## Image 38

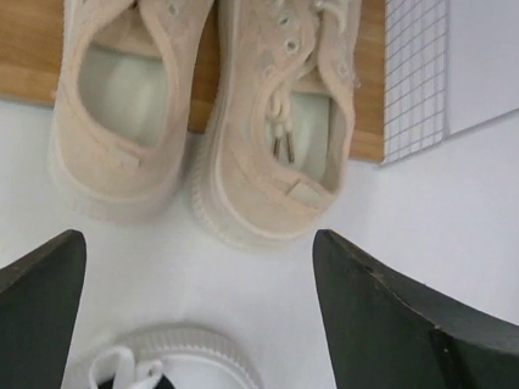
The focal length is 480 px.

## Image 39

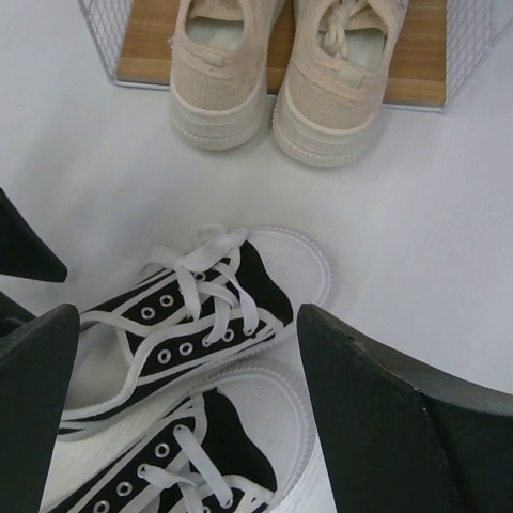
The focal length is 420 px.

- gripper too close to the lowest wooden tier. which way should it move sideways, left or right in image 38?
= right
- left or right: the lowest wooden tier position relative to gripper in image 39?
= right
